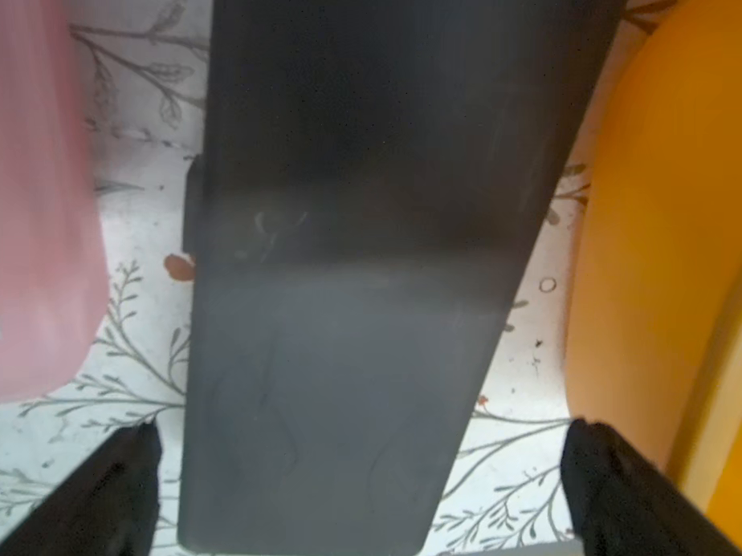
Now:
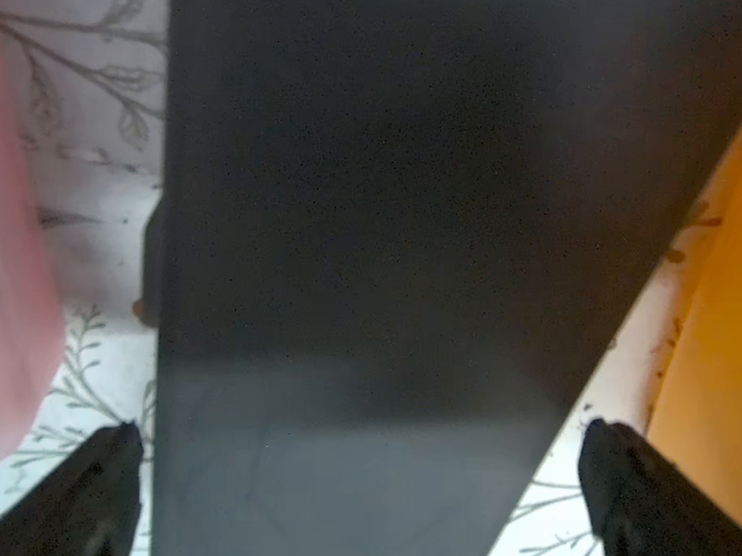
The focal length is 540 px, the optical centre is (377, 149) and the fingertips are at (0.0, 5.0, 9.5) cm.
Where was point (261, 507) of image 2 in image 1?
[274, 410]
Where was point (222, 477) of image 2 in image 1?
[242, 382]
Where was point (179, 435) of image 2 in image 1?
[208, 344]
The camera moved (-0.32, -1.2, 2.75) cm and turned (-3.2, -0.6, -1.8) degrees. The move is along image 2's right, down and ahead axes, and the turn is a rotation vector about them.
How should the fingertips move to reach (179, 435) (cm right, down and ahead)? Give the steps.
In image 1: (208, 344)
Lens distortion: small
Corrected for the turn = (208, 344) rotated by (3.2, 0.6, 1.8) degrees = (212, 305)
Disparity in y = 305 - 435 = -130 px
Pixels from centre = 305 - 149 = 156 px
Depth = (focal length × move down - pixels from centre × move ahead) / disparity = (540 × (-1.2) - 156 × 2.75) / (-130) = (-648 - 429) / (-130) = -1077 / (-130) = 8.3 cm
Right of the camera ≈ -3.0 cm
Down from the camera ≈ 4.1 cm
Offset = (right, down, depth) - fingertips = (-3.0, 4.1, 8.3) - (0.0, 5.0, 9.5) = (-3.0, -0.9, -1.2) cm
Is that point where the fingertips would close? maybe
